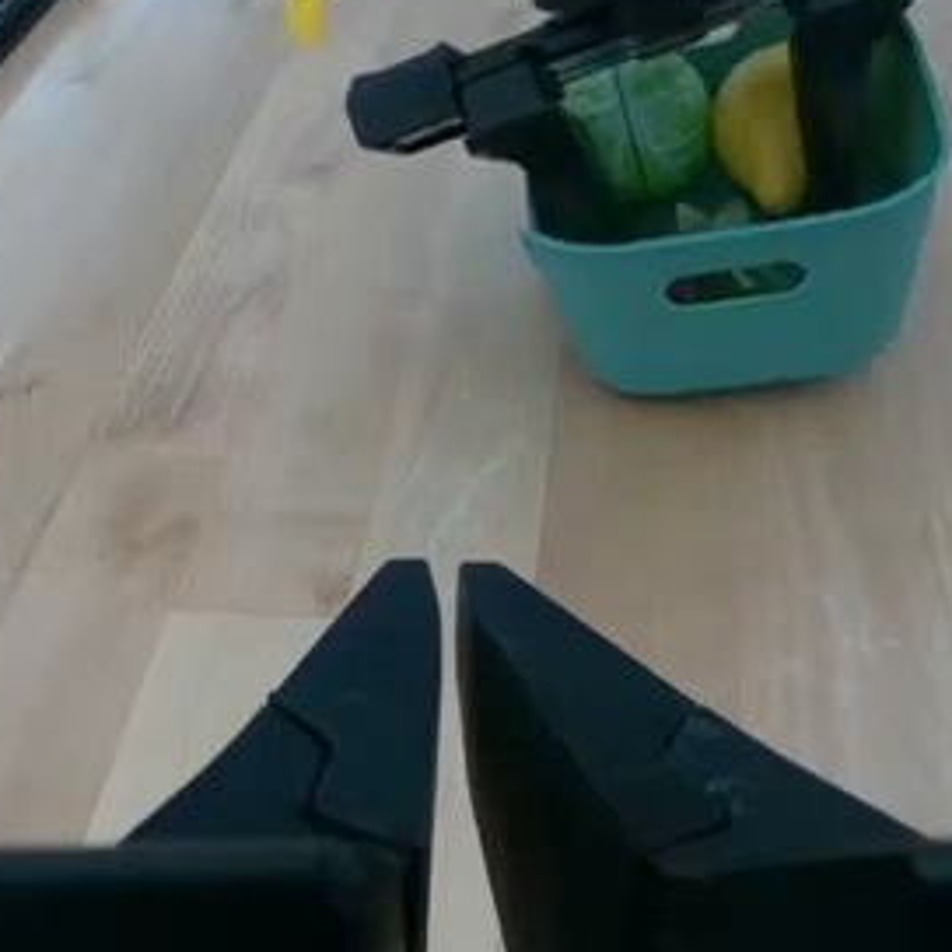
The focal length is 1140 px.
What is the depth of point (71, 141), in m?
0.513
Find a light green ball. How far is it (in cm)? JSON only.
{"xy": [642, 134], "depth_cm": 32.7}
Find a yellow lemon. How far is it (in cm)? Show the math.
Pixel: (757, 124)
Endpoints: (716, 136), (799, 125)
Size in pixels = sqrt((799 - 716)^2 + (136 - 125)^2) = 84 px
Actual size: about 2.3 cm
Distance from the camera = focal length * actual size / size in pixels = 1140 * 2.3 / 84 = 31.2 cm
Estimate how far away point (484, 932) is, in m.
0.224
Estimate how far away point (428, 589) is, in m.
0.098
